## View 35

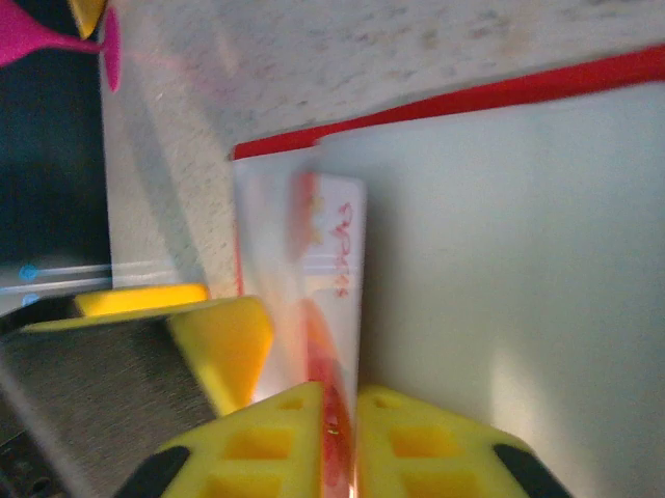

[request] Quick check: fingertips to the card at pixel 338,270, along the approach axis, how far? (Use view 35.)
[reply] 1.1 inches
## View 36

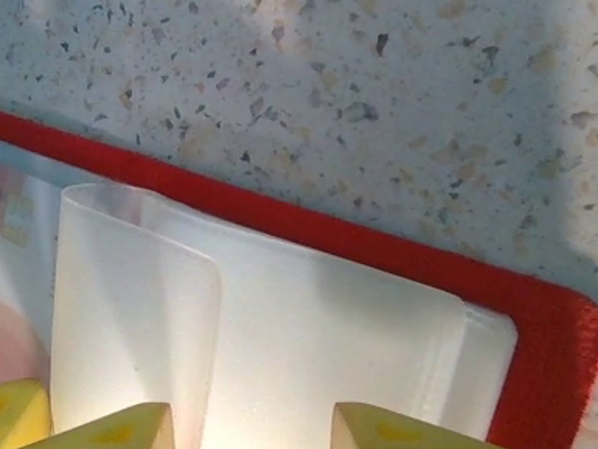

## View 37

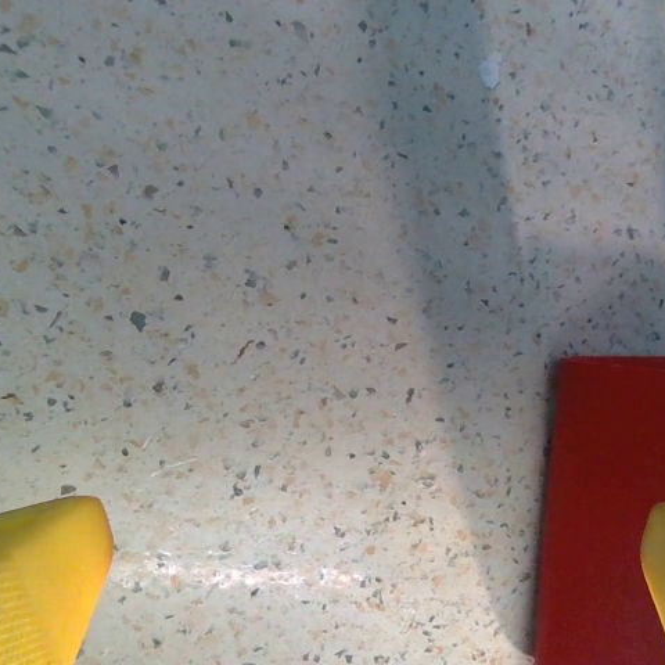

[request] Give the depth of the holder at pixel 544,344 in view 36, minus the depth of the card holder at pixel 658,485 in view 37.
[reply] -2.3 inches
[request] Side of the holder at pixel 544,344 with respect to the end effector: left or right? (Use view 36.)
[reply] right
